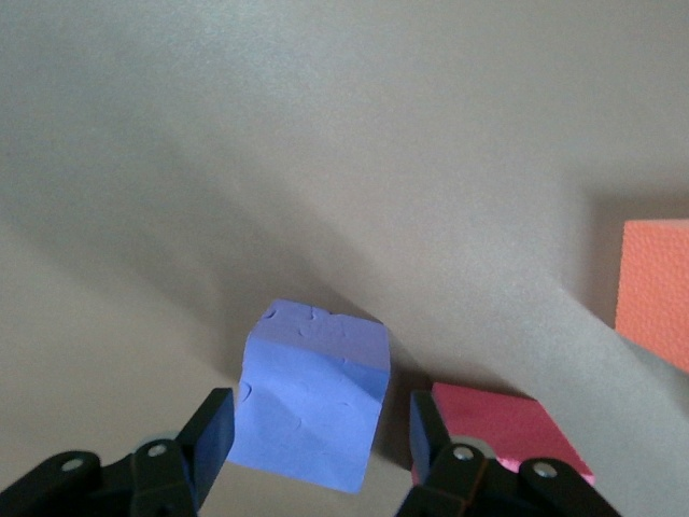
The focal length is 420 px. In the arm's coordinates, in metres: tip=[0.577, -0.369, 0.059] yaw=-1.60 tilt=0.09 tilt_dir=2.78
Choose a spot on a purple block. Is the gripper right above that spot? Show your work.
Purple block: at (317, 365)
Where the gripper would land: (322, 416)
Error right in the picture ≈ -0.002 m
Error up in the picture ≈ 0.022 m
Picture right, in the arm's axes = (cos(yaw), sin(yaw)) = (cos(-1.60), sin(-1.60)) = (-0.029, -1.000)
Picture up, in the arm's axes = (-sin(yaw), cos(yaw)) = (1.000, -0.029)
Move = error right × picture right + error up × picture up = -0.002 × (-0.029, -1.000) + 0.022 × (1.000, -0.029) = (0.022, 0.001) m
Goal = tip + move = (0.577, -0.369) + (0.022, 0.001) = (0.599, -0.368) m
Distance to move = √(0.022² + 0.001²) = 0.022 m
Lined up (within 0.02 m)? 0.022 ≥ 0.02, so no
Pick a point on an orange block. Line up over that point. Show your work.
Orange block: at (651, 318)
Where the gripper would land: (322, 416)
Error right in the picture ≈ 0.149 m
Error up in the picture ≈ 0.029 m
Picture right, in the arm's axes = (cos(yaw), sin(yaw)) = (cos(-1.60), sin(-1.60)) = (-0.029, -1.000)
Picture up, in the arm's axes = (-sin(yaw), cos(yaw)) = (1.000, -0.029)
Move = error right × picture right + error up × picture up = 0.149 × (-0.029, -1.000) + 0.029 × (1.000, -0.029) = (0.025, -0.150) m
Goal = tip + move = (0.577, -0.369) + (0.025, -0.150) = (0.602, -0.519) m
Distance to move = √(0.025² + (-0.150)²) = 0.152 m
Lined up already (within 0.02 m)? 0.152 ≥ 0.02, so no
